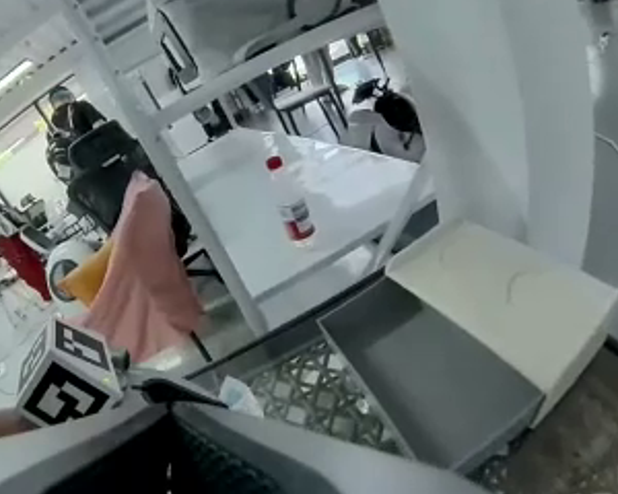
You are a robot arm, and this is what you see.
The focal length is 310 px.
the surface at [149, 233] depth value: 934 millimeters.
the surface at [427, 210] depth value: 793 millimeters.
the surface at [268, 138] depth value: 1671 millimeters.
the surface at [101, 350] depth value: 221 millimeters.
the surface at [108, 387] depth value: 181 millimeters.
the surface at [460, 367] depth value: 365 millimeters.
